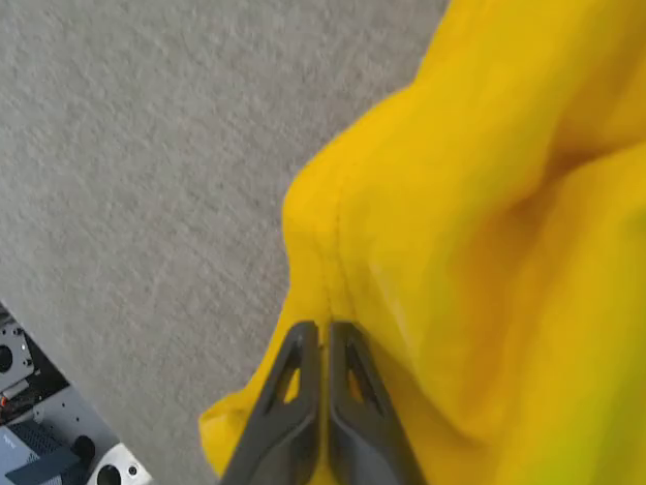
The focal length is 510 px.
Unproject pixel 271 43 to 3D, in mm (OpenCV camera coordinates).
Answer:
(-12, -45, 119)

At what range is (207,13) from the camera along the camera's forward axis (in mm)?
123

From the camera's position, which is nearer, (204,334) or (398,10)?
(398,10)

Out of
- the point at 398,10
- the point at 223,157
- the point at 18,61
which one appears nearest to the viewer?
the point at 398,10

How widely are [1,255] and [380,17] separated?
5.76 inches

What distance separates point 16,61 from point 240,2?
7.9 cm

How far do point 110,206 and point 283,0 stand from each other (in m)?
0.07

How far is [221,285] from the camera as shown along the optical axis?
0.434 ft

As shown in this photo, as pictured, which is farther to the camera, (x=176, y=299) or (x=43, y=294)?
(x=43, y=294)

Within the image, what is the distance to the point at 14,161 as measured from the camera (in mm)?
162

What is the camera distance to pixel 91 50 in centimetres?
13.9

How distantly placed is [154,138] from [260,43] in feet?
0.13

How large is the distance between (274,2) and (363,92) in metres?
0.03

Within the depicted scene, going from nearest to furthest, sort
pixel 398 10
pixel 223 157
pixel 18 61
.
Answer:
pixel 398 10 → pixel 223 157 → pixel 18 61

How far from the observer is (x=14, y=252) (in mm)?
168

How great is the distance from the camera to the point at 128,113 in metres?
0.14

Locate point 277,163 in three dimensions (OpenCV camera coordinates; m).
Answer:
(-0.011, -0.018, 0.122)

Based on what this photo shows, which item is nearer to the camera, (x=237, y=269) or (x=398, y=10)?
(x=398, y=10)

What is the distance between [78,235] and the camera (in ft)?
0.50

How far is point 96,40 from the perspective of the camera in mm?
137

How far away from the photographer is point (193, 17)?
125mm

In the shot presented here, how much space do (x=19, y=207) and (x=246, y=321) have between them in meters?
0.09

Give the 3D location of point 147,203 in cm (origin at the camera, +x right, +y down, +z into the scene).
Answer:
(-4.8, -1.1, 14.0)
